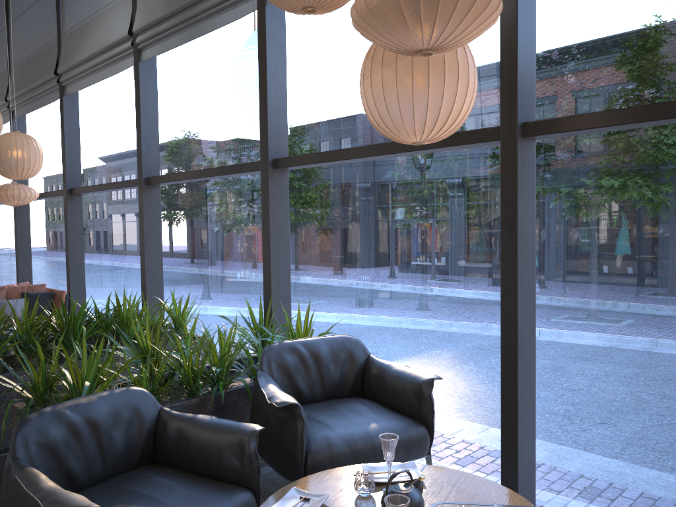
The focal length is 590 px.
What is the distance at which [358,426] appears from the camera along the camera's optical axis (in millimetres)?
3103

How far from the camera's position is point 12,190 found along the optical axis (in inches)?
239

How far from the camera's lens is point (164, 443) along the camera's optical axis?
2853 millimetres

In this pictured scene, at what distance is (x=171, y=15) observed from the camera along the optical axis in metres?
5.36

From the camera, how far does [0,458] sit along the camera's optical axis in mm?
3970

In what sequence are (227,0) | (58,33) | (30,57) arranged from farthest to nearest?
(30,57) → (58,33) → (227,0)

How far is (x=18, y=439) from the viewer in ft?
7.82

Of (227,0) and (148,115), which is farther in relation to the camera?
(148,115)

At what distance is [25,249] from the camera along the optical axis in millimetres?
8993

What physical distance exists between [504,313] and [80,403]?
214cm

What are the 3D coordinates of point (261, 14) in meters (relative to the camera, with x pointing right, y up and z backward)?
(-0.59, 1.82, -4.45)

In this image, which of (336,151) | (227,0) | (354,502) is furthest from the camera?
(227,0)

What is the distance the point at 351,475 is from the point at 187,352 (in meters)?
1.43

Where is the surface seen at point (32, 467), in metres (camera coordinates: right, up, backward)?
(-1.20, -0.84, -2.30)

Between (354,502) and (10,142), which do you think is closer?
(354,502)

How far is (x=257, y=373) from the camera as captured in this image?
3.41m

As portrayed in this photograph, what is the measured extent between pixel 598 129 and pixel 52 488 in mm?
2794

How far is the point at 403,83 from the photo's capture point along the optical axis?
2.15 meters

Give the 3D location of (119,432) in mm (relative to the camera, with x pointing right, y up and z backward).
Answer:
(-1033, -846, -2764)

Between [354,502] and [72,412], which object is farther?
[72,412]

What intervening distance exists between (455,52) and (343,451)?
1947mm

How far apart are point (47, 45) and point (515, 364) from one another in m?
7.37

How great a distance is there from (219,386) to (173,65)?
3.69 meters
